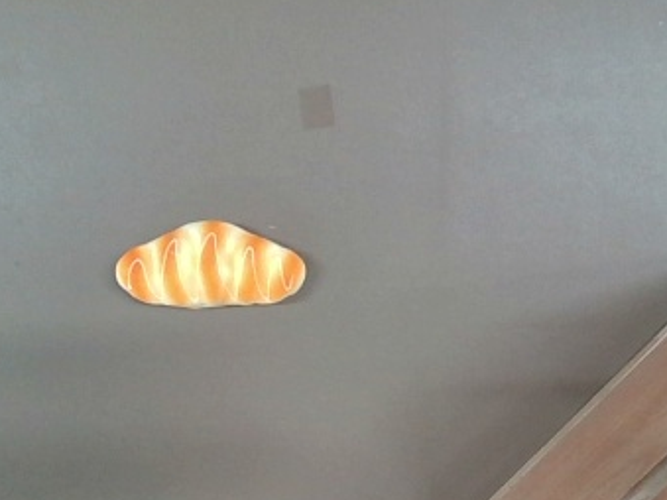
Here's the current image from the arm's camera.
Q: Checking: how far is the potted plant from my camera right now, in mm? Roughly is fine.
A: not in frame
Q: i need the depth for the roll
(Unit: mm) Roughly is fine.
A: about 539mm
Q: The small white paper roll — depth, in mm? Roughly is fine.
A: small white paper roll not visible
